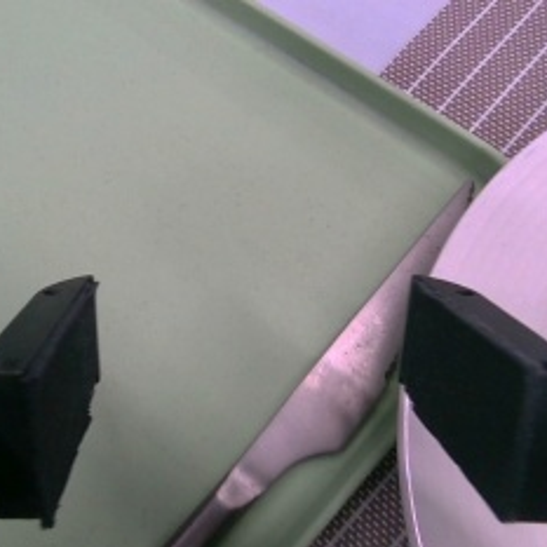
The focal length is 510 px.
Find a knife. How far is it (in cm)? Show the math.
Position in the image: (313, 426)
Endpoints: (312, 371), (364, 414)
Span in pixels = √((364 − 312)² + (414 − 371)²) = 67 px
Real span ≈ 2.0 cm
Depth = focal length × real span / span in pixels = 510 × 2.0 / 67 = 15.2 cm
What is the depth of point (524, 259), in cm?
13.1
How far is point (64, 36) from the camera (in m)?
0.211
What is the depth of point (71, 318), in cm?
8.5
